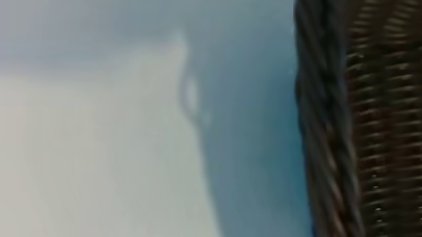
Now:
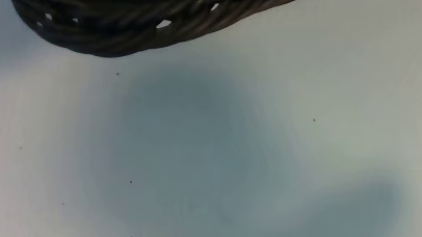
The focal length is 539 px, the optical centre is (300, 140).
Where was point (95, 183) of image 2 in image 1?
out of view
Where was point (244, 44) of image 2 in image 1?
out of view
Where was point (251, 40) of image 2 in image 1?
out of view
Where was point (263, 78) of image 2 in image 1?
out of view
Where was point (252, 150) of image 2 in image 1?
out of view
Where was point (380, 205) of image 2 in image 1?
out of view
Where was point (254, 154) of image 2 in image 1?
out of view
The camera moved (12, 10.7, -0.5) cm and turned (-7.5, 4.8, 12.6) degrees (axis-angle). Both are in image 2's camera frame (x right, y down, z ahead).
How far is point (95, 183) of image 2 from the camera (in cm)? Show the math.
In image 1: out of view, so can't triangulate
Estimated depth ≈ 28.4 cm
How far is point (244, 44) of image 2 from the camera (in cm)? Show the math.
In image 1: out of view, so can't triangulate
Estimated depth ≈ 31.4 cm
